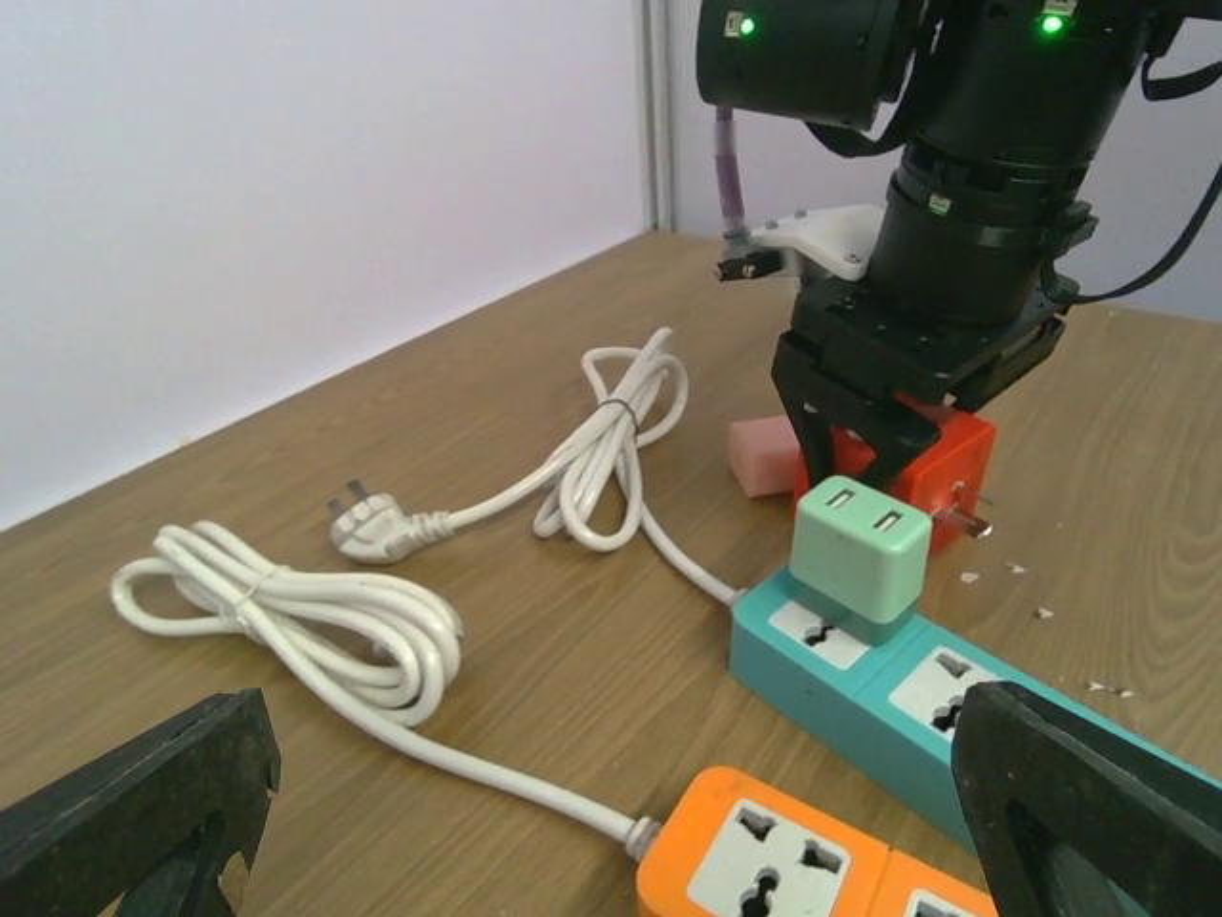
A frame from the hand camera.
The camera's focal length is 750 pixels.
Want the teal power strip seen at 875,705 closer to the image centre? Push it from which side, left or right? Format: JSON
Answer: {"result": "right"}
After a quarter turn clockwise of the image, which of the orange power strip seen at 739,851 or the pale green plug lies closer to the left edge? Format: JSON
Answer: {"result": "the orange power strip"}
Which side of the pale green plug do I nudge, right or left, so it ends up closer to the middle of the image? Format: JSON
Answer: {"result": "right"}
